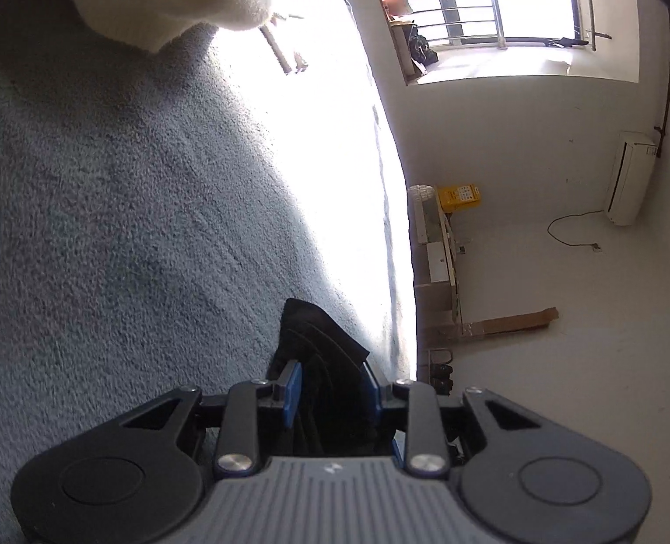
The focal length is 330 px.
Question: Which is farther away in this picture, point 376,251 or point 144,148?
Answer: point 376,251

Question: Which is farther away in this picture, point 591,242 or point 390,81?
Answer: point 591,242

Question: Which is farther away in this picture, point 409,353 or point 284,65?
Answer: point 409,353

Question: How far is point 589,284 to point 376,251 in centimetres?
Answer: 211.6

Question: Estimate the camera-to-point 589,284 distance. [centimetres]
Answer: 175.5

